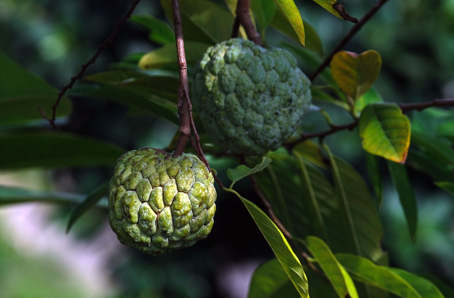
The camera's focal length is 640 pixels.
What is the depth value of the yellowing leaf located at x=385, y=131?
45.1 centimeters
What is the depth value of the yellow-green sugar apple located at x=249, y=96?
43.0 centimeters
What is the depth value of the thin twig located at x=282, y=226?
45.6 centimeters
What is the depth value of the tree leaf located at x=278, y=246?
37.9 centimeters
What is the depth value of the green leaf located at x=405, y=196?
51.2 centimeters
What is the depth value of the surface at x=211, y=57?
44.4 centimeters
